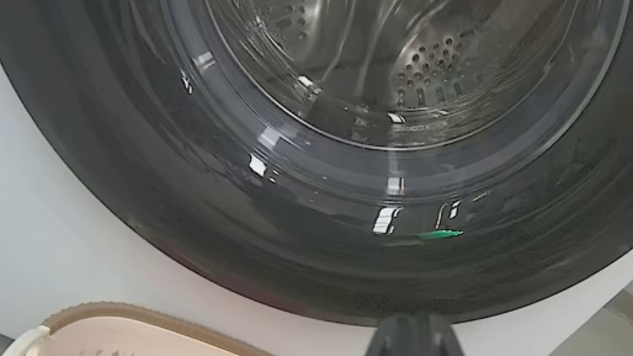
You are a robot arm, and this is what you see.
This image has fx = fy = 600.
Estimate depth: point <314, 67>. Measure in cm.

It's roughly 48.2 cm from the lens.

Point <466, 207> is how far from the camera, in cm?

Roughly 45.9 cm from the viewpoint.

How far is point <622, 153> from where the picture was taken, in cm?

Close to 40.0 cm.

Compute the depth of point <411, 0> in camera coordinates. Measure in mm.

It's about 446 mm away.

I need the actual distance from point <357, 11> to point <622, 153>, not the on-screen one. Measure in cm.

About 21.6 cm.

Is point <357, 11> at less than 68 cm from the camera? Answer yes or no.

yes

